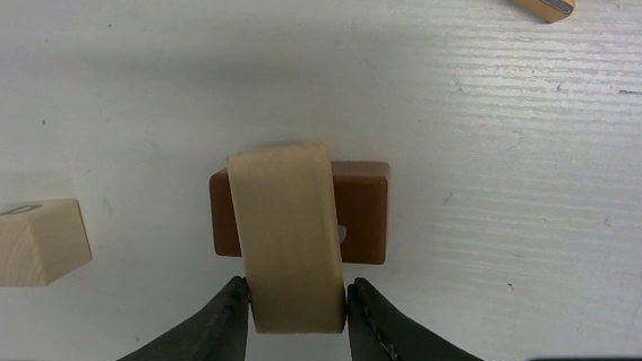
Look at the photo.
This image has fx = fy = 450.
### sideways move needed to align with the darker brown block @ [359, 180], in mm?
Right 20 millimetres.

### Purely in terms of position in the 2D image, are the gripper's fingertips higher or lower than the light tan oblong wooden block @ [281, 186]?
Lower.

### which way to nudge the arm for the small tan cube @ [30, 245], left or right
Left.

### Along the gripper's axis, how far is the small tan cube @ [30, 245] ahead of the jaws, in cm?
2.7 centimetres.

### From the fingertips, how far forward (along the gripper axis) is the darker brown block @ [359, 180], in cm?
2.0 centimetres.

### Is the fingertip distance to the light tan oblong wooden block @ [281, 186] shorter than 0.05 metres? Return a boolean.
True

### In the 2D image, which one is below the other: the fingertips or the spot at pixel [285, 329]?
The spot at pixel [285, 329].

